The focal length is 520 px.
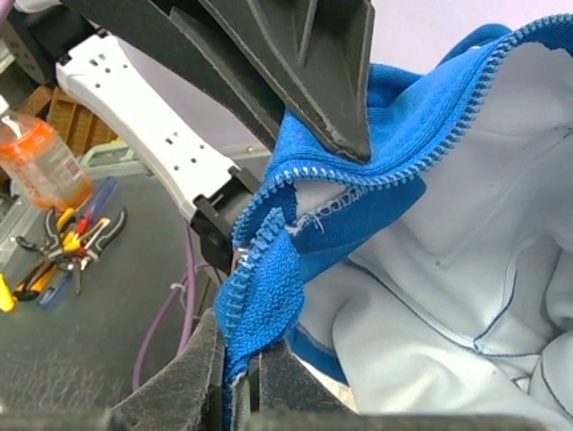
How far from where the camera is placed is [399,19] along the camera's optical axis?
2.147ft

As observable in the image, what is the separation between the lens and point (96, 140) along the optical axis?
7.818ft

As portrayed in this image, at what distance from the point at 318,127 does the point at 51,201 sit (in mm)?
784

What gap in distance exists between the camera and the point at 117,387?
0.56 m

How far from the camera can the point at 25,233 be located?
856 millimetres

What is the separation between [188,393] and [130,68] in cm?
48.4

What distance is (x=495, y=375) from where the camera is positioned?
37.6cm

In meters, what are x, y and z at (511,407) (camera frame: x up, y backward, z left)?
(-0.134, -0.359, -0.157)

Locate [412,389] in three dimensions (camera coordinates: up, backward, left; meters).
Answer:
(-0.129, -0.382, -0.094)

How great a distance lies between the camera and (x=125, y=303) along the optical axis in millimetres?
655

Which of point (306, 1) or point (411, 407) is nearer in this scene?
point (306, 1)

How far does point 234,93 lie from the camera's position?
0.535ft

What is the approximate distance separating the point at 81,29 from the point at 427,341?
43.0 centimetres

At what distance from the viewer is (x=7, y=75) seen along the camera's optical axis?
2.58m

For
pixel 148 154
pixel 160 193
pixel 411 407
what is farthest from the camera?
pixel 160 193

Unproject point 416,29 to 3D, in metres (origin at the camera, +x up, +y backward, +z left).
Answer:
(0.227, -0.659, -0.159)

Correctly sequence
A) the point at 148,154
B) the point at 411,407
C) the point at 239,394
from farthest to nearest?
the point at 148,154 → the point at 411,407 → the point at 239,394

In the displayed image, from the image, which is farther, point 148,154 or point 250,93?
point 148,154

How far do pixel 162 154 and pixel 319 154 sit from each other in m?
0.39

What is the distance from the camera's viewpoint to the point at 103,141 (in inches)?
93.81

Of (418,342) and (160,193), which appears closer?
(418,342)

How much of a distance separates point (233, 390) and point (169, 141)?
0.45 meters

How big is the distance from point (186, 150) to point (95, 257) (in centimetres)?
31.4
